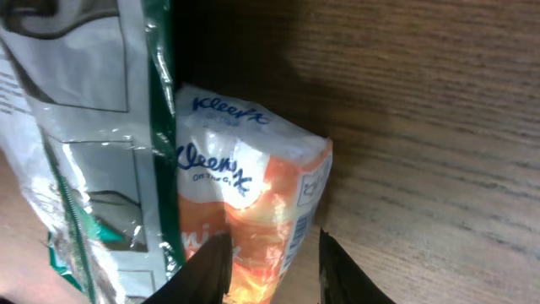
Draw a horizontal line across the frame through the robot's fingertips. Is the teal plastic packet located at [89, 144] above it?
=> yes
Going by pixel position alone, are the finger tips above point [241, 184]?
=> no
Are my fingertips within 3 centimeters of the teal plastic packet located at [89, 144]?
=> no
